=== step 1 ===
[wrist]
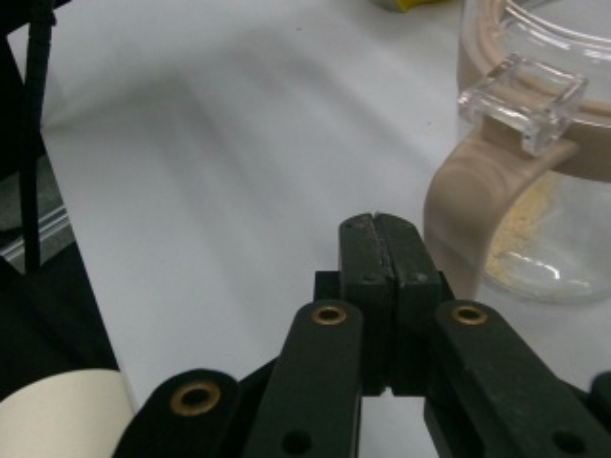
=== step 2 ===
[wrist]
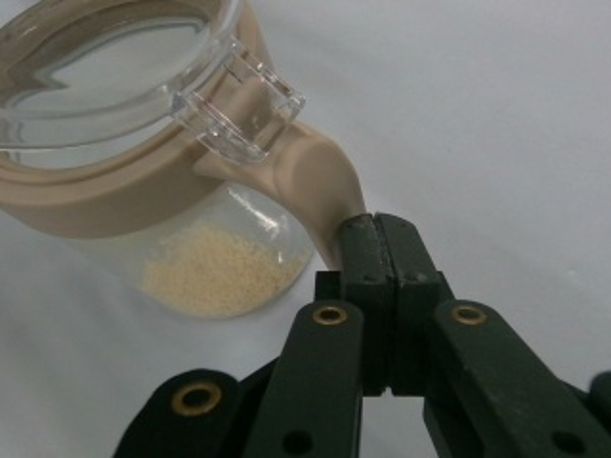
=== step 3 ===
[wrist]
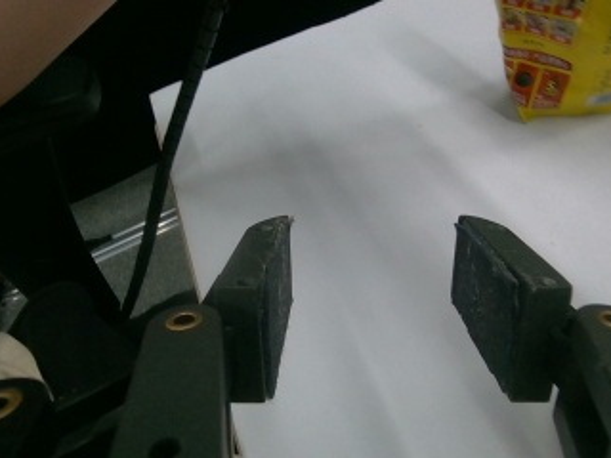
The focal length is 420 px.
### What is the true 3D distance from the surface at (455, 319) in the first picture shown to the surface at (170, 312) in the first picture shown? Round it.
16 centimeters

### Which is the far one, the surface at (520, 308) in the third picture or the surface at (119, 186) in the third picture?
The surface at (119, 186) in the third picture is more distant.

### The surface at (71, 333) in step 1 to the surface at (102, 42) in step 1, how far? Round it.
approx 23 centimeters

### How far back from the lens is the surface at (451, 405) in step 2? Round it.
7 centimeters from the camera.

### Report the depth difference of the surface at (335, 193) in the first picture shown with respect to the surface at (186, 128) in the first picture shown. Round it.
I'd say -6 centimeters.

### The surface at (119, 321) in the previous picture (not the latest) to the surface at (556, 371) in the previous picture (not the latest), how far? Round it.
That's roughly 17 centimeters.

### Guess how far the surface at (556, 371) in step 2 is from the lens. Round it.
Looks like 13 centimeters.

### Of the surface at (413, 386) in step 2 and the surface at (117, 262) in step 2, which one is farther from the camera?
the surface at (117, 262) in step 2

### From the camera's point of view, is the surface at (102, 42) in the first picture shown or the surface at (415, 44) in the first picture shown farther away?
The surface at (102, 42) in the first picture shown is the farther one.

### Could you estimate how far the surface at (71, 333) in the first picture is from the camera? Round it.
I'd say 24 centimeters.

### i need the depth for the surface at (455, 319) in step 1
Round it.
Approximately 7 centimeters.

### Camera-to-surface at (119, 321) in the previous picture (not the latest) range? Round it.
18 centimeters or so.

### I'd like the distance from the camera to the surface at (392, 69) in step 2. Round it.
It's roughly 21 centimeters from the lens.

